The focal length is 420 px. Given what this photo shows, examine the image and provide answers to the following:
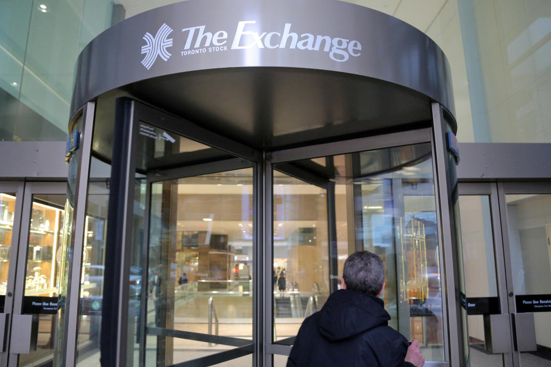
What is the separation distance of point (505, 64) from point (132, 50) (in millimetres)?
5604

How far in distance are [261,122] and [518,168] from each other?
111 inches

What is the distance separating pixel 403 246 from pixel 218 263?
4.73 feet

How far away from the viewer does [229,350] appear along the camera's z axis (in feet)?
9.91

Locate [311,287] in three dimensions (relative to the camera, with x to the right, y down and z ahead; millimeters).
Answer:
(297, 867, 3521)

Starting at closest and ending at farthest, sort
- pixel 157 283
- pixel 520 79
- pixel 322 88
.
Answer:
pixel 322 88 → pixel 157 283 → pixel 520 79

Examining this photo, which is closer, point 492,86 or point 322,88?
point 322,88

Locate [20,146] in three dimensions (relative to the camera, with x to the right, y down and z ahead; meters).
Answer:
(-2.42, -0.35, 3.95)

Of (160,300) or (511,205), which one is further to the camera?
(511,205)

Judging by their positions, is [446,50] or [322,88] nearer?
[322,88]

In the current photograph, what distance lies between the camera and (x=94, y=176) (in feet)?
7.10

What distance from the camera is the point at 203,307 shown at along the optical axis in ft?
10.8

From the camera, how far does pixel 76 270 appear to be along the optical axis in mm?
2023

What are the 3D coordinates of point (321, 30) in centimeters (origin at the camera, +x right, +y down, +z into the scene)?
(21, -69, 191)

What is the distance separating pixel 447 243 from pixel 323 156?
1.32 metres

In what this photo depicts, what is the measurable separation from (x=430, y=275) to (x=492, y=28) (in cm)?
485

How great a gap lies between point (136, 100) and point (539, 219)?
13.8 feet

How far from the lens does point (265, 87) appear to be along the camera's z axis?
2.13m

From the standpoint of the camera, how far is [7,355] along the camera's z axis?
3.87m

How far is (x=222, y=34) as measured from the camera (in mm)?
1869

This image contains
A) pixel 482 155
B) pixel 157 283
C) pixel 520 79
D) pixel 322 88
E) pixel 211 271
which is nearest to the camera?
pixel 322 88

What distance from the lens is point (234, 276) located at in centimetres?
340

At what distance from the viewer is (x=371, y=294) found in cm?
157
